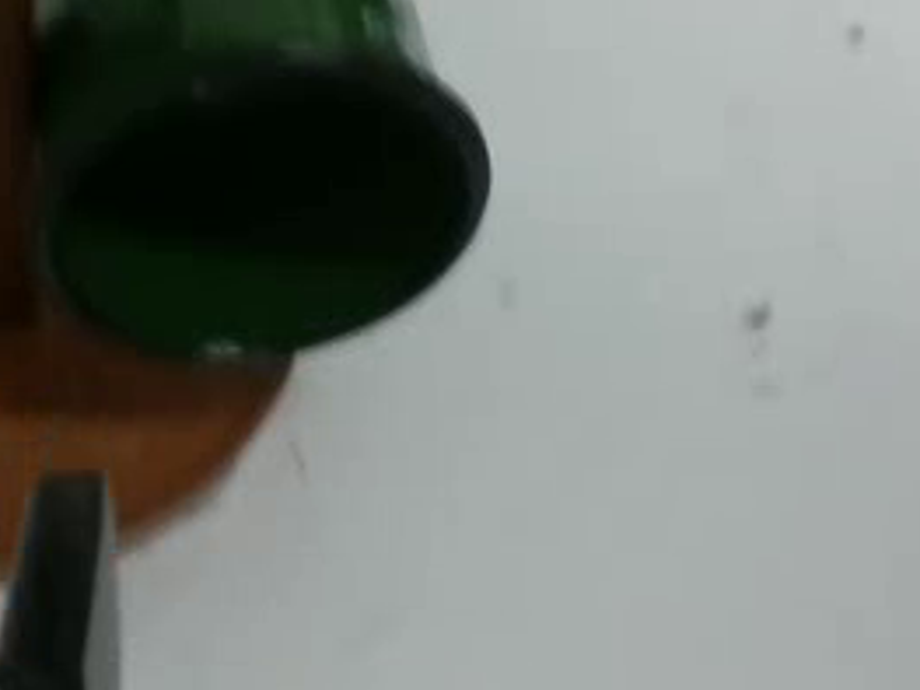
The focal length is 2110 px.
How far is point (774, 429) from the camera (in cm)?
49.5
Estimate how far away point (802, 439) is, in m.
0.494
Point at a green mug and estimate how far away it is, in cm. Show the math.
Location: (264, 176)
Edges: (40, 89), (446, 89)
Size in pixels = 446 - 40 = 406 px
Actual size ≈ 7.6 cm
Depth = focal length × actual size / size in pixels = 2110 × 7.6 / 406 = 39.5 cm
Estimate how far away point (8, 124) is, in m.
0.411
